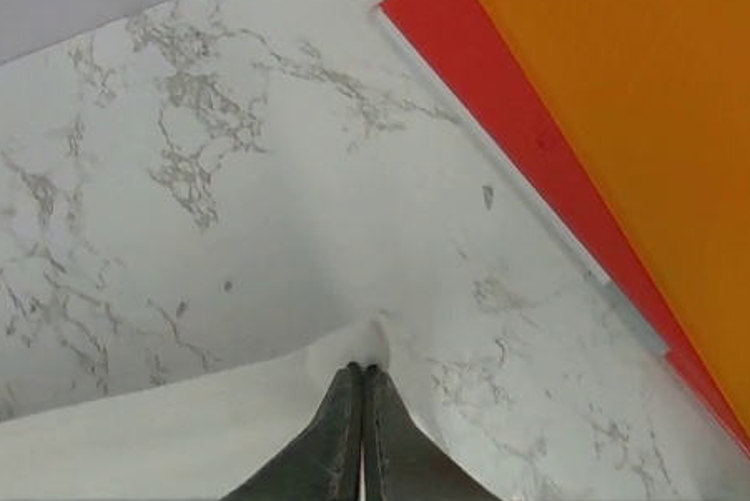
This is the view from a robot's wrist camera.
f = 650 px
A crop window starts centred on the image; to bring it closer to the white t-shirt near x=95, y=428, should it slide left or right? left
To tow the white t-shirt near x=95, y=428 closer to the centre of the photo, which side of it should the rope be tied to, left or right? right
